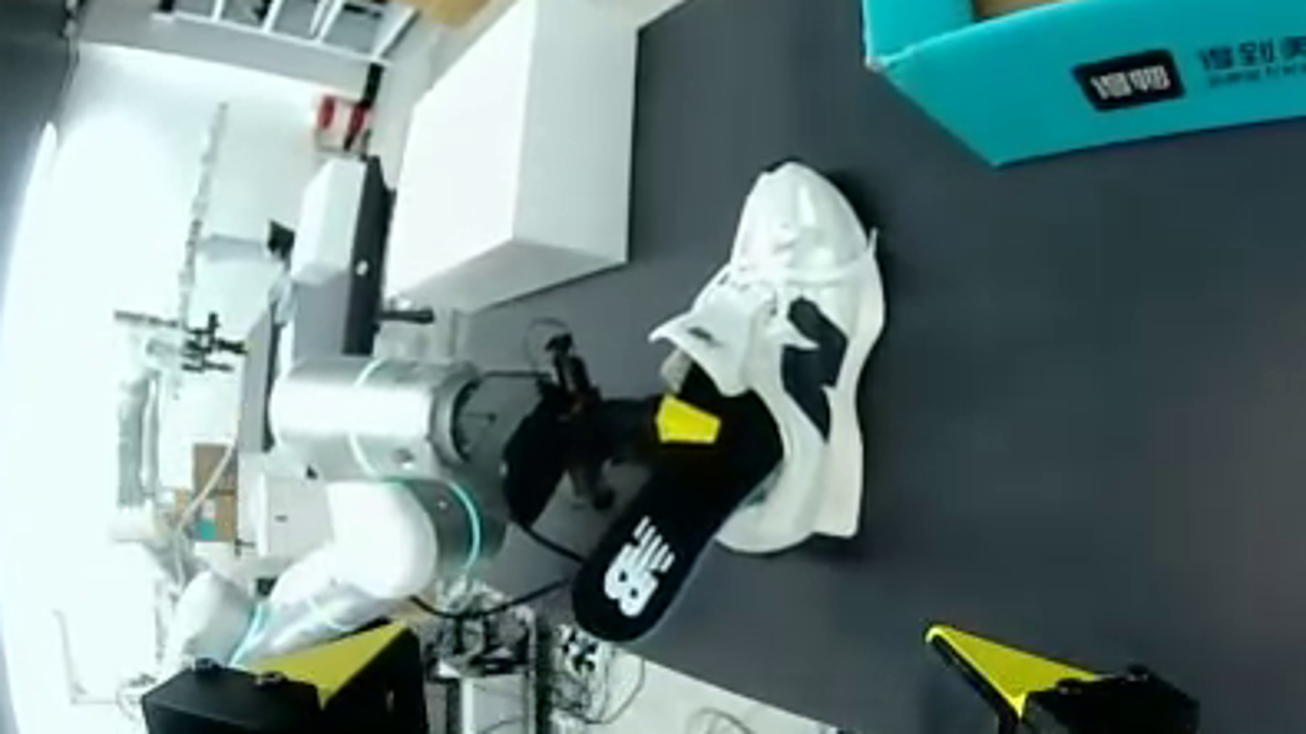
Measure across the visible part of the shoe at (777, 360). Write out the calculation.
Real span ≈ 24.6 cm
Edges: (744, 206), (814, 530)
Span in the image = √((814 − 744)² + (530 − 206)²) = 331 px
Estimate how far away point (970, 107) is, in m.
0.351
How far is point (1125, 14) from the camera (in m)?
0.233
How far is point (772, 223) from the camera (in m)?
0.494
